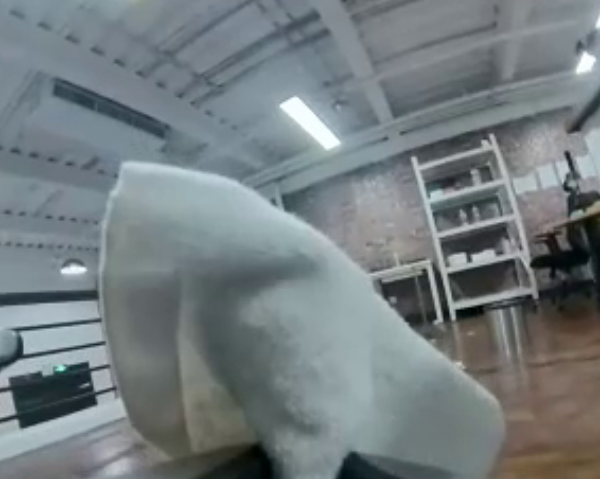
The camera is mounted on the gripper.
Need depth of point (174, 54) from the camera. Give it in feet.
8.9 feet
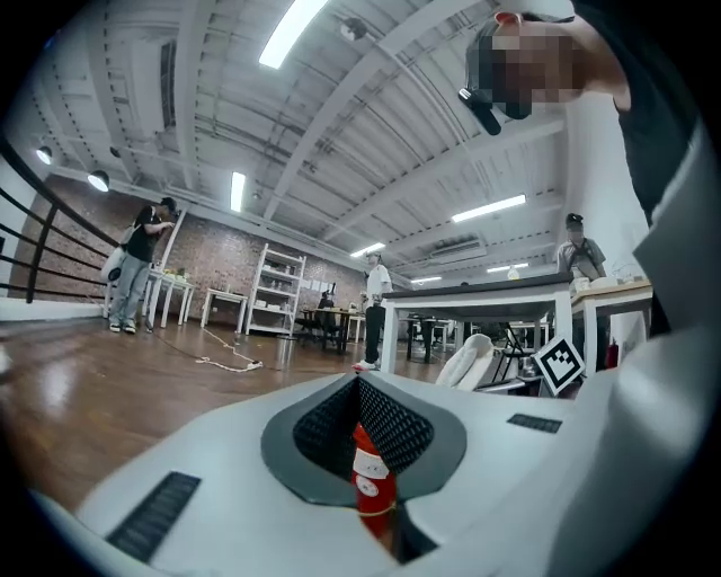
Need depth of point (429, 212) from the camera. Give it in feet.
10.9 feet
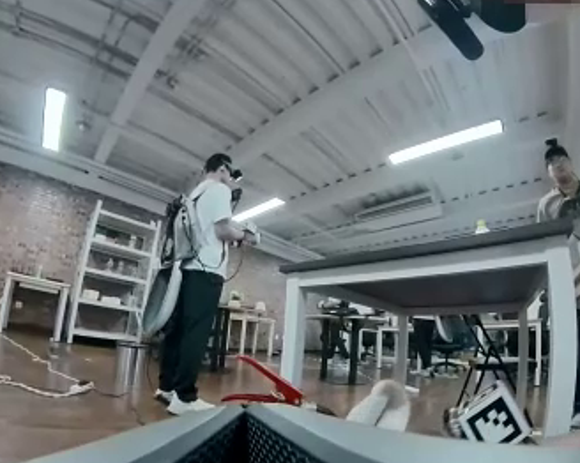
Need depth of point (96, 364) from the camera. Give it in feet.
5.9 feet
